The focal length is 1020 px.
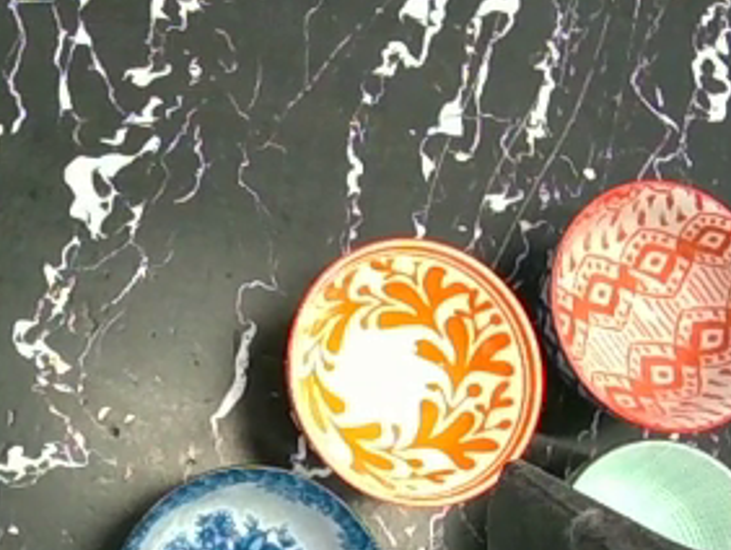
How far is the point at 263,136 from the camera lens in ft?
1.64

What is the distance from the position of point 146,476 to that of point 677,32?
1.245 ft

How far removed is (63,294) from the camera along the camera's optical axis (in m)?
0.45

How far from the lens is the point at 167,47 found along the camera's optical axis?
0.49 metres

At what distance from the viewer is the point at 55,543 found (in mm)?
423

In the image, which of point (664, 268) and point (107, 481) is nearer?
point (107, 481)

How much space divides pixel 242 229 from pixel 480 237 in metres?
0.12

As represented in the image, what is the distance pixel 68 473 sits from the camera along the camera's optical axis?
0.43 m

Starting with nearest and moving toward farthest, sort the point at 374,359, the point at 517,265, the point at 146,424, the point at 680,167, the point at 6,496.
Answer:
the point at 6,496
the point at 146,424
the point at 374,359
the point at 517,265
the point at 680,167

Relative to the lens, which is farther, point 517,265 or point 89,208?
point 517,265

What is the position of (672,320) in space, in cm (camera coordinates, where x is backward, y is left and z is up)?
(-53.7, -15.0, -2.4)

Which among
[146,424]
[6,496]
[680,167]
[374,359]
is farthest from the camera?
[680,167]

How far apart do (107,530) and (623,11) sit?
39.0 centimetres

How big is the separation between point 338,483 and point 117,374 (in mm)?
114

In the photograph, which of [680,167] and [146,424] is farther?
[680,167]

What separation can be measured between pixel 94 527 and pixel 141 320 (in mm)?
96

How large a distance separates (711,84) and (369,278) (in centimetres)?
25.4

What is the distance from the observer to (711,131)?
592mm

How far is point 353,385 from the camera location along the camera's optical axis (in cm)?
47.1

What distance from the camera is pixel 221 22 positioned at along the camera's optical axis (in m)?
0.51

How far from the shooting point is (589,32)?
580mm

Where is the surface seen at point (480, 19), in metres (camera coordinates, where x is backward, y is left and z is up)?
(-0.559, -0.058, 0.133)

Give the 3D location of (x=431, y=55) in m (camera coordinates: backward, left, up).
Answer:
(-0.543, -0.032, 0.112)
